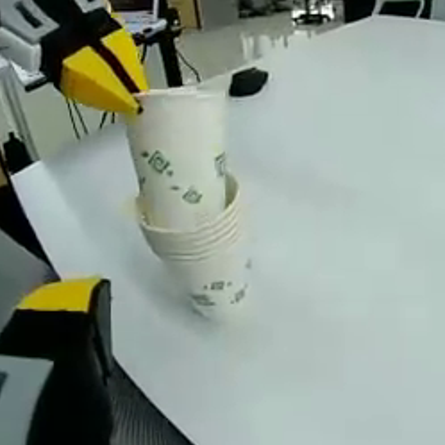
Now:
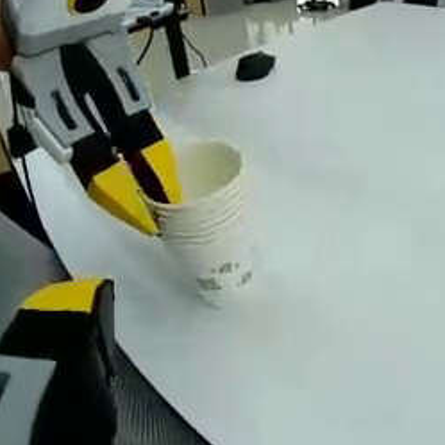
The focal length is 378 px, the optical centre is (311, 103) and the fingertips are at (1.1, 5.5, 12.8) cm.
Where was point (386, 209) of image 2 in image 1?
[380, 223]
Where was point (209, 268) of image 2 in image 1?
[202, 285]
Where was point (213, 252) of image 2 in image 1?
[207, 269]
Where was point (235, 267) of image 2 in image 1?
[227, 285]
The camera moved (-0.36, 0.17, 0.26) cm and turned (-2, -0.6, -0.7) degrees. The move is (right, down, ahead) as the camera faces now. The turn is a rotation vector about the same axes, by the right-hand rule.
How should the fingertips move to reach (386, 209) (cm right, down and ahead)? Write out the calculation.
Match in image 1: (380, 223)
Lens distortion: small
With the camera's turn undone = (380, 223) rotated by (2, 0.6, 0.7) degrees = (382, 210)
Shift in x = 382 - 386 = -4 px, too small to triangulate
Depth by eye: about 34.3 cm
Right of the camera: about 7.1 cm
Down from the camera: about 10.1 cm
From the fingertips = (right, down, depth) - fingertips = (7.1, 10.1, 34.3) - (1.1, 5.5, 12.8) = (6.0, 4.6, 21.5) cm
If I closed now, would that point be between the fingertips? no
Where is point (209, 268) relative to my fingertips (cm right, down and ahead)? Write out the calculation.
Match in image 1: (202, 285)
Lens distortion: too large to triangulate
Depth by eye: about 22.7 cm
Right of the camera: about -6.8 cm
Down from the camera: about 11.0 cm
From the fingertips = (right, down, depth) - fingertips = (-6.8, 11.0, 22.7) - (1.1, 5.5, 12.8) = (-7.9, 5.5, 9.9) cm
If I closed now, would that point be between the fingertips? no
